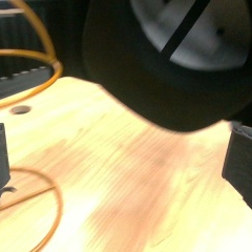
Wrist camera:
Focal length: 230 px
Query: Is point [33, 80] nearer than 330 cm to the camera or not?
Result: Yep.
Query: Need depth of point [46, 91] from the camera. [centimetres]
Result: The camera is 61.2 cm from point [46, 91].
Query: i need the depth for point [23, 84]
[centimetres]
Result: About 226.1 cm from the camera.
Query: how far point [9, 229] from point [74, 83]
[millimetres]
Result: About 495 mm.
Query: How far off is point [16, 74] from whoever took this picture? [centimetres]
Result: I'd estimate 230.3 cm.
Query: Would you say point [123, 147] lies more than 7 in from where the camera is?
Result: Yep.
